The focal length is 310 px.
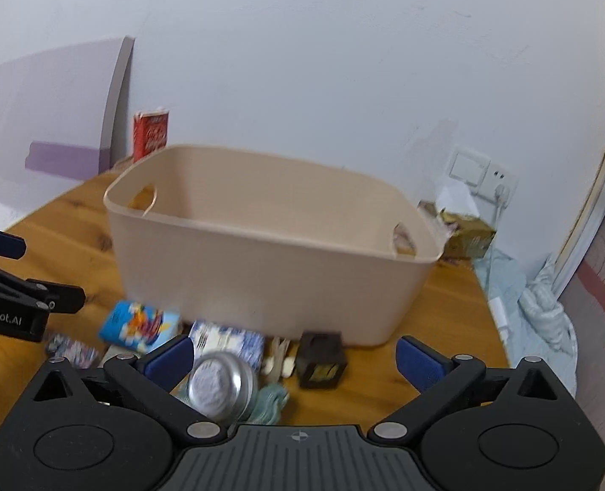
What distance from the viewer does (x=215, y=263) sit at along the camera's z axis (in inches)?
9.00

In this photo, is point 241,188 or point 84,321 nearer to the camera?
point 84,321

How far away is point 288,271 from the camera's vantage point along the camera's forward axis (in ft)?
0.760

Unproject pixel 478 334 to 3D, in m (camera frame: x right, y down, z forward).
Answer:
(0.235, 0.115, 0.363)

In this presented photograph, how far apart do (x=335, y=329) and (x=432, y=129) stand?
513 millimetres

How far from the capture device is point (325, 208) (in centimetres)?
42.5

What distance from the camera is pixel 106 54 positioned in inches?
22.81

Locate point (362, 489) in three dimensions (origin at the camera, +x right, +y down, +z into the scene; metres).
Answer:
(0.010, 0.040, 0.040)

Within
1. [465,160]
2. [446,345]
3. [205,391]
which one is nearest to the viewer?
[205,391]

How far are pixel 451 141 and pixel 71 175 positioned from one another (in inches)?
37.35

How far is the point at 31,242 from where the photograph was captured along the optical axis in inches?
12.84

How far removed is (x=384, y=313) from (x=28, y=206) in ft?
3.679

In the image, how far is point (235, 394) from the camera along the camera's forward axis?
0.181 meters

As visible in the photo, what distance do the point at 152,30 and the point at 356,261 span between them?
768mm

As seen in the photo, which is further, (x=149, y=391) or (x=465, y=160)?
(x=465, y=160)

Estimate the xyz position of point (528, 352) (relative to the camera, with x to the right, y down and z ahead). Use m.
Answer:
(0.417, 0.188, 0.450)

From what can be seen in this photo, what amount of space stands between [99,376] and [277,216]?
36.5 centimetres

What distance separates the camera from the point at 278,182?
410 mm

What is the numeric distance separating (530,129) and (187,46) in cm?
79.5

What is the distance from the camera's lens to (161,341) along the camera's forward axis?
23.6 centimetres

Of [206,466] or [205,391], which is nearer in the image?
[206,466]

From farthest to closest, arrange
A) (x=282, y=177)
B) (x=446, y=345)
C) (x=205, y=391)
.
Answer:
1. (x=282, y=177)
2. (x=446, y=345)
3. (x=205, y=391)

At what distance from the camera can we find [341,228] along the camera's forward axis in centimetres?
43.6
